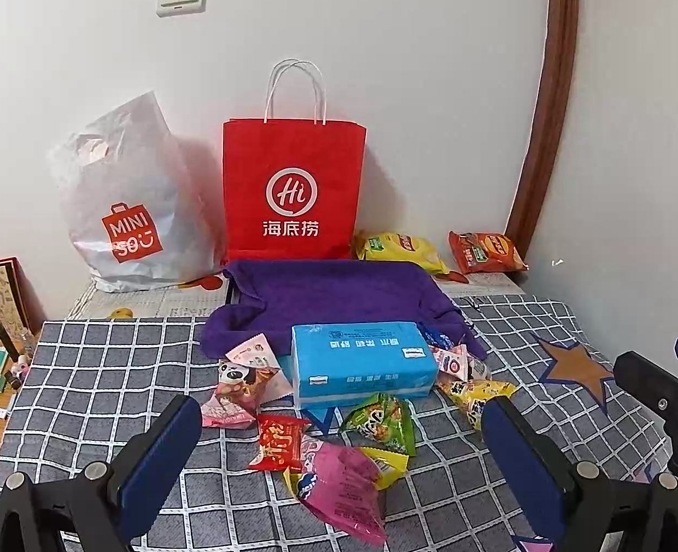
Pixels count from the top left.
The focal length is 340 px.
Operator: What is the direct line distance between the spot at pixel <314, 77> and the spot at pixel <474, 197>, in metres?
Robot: 0.457 meters
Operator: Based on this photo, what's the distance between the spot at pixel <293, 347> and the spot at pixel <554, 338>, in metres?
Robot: 0.461 meters
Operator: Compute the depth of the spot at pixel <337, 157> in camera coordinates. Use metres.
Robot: 0.527 meters
